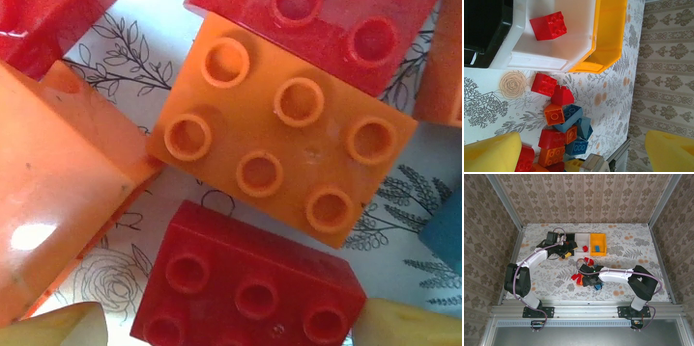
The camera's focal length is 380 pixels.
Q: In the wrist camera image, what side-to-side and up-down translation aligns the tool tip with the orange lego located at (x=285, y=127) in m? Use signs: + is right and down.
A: 0.011, -0.048
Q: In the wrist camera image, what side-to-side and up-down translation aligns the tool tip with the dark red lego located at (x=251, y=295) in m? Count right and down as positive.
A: 0.005, -0.012
